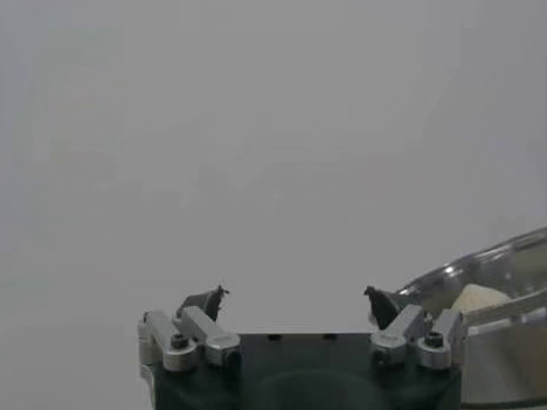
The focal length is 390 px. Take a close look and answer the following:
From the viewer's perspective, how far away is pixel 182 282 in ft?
2.216

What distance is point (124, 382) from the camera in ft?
2.094

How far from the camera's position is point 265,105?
74.9 cm

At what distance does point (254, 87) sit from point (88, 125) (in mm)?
314

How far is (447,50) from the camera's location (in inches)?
32.73

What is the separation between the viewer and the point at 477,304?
1.453 ft

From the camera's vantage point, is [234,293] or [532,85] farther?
[532,85]

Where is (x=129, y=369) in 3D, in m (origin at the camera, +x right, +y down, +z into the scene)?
(-0.243, 0.278, 0.642)

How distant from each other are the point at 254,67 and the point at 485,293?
0.563 meters

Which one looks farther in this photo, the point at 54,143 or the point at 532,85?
the point at 532,85

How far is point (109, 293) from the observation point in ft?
2.159

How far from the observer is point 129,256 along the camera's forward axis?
0.671 meters

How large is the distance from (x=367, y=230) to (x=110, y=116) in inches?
20.56

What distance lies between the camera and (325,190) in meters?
0.741

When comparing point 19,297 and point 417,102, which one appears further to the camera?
point 417,102

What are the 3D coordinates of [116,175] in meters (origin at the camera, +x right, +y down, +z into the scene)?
(-0.281, -0.052, 0.689)

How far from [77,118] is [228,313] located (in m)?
0.443

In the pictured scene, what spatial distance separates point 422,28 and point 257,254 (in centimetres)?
59.9

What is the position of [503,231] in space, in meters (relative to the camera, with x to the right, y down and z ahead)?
(0.458, 0.054, 0.763)

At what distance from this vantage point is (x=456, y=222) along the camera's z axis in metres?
0.757

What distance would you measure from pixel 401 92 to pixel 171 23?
1.567 feet
